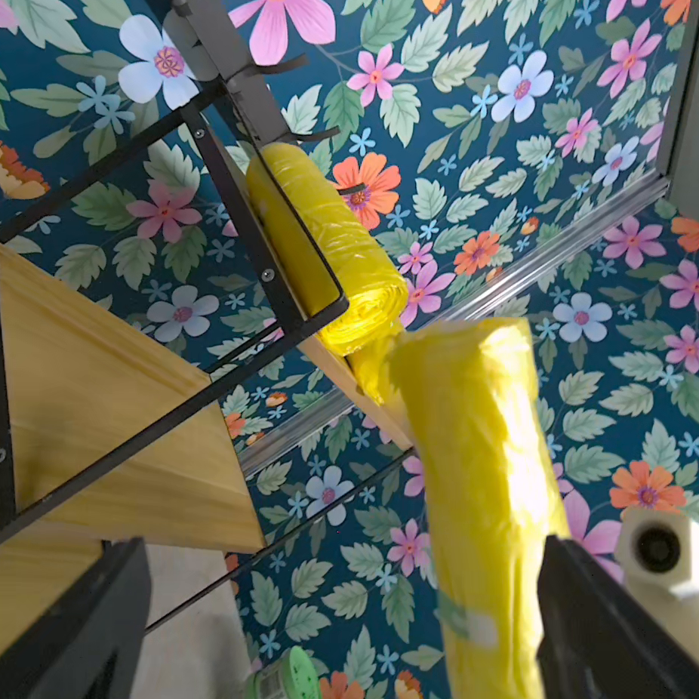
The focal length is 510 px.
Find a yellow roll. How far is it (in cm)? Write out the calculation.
Position in the image: (466, 377)
Edge pixels: (431, 536), (563, 511)
Apparent size = √((563 - 431)² + (536 - 511)²) = 134 px
True size ≈ 4.6 cm
Depth = focal length × true size / apparent size = 510 × 4.6 / 134 = 17.5 cm
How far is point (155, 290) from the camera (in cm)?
60.6
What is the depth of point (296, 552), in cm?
82.9
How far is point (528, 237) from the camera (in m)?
0.88
